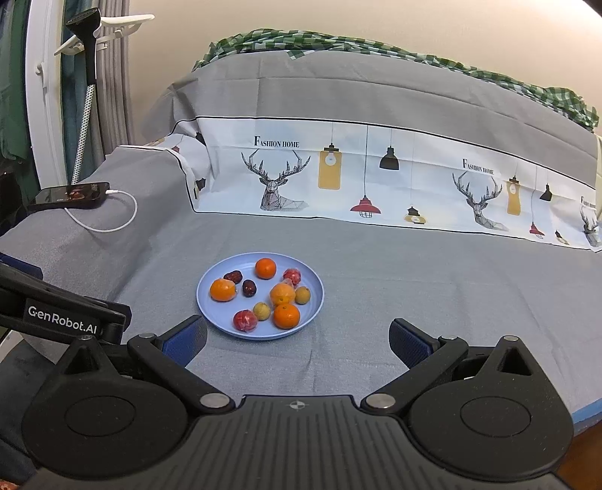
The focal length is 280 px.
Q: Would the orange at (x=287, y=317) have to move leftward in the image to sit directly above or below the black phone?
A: yes
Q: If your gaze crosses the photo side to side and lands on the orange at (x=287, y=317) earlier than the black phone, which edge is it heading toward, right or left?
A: left
